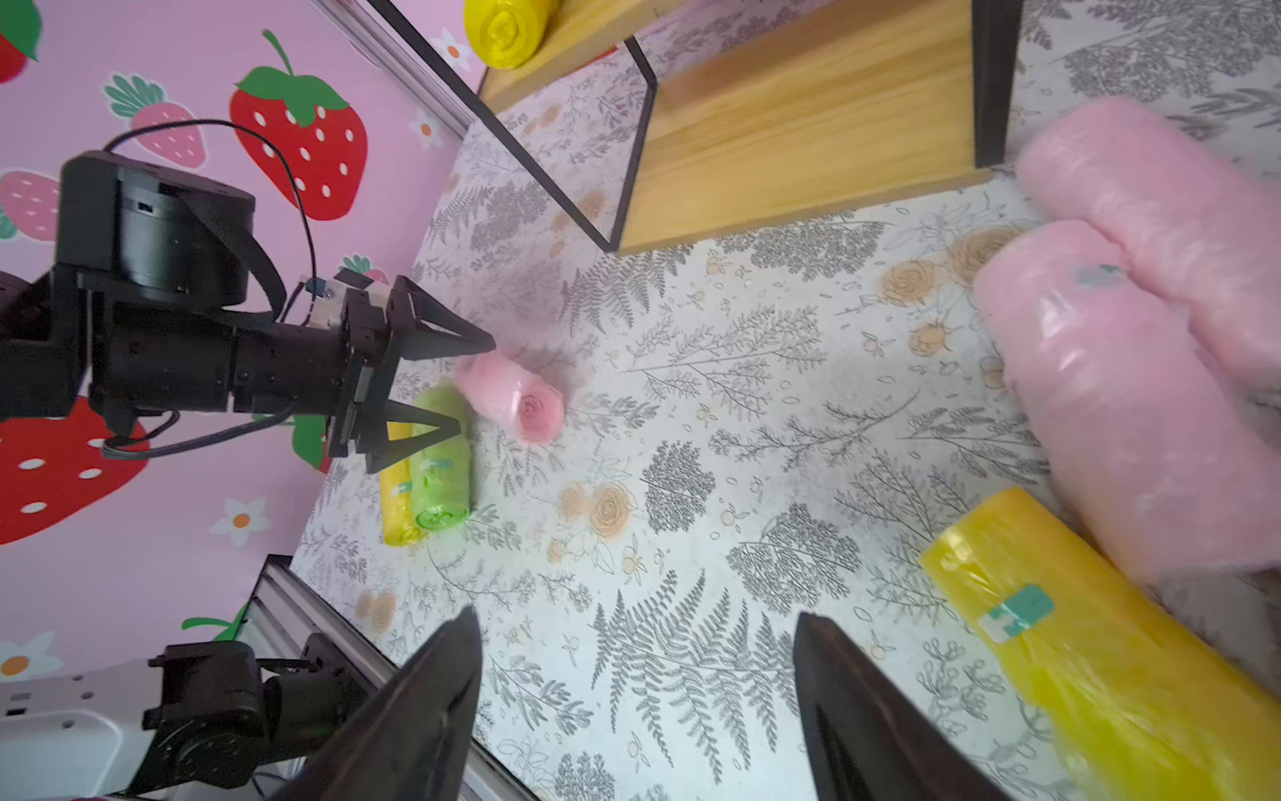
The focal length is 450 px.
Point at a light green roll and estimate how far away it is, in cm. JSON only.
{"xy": [442, 462], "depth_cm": 42.5}
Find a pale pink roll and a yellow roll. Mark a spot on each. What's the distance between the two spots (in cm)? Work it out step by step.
Pale pink roll: at (1118, 368), depth ≈ 17.5 cm
Yellow roll: at (504, 26), depth ≈ 26.3 cm
Difference in the image plane ≈ 32.7 cm
Depth difference = 26.3 − 17.5 = 8.8 cm
Total distance = √(difference in the image plane² + depth difference²) = √(32.7² + 8.8²) = 33.9 cm
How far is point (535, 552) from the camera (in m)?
0.38
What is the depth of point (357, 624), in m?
0.48
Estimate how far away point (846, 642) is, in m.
0.09
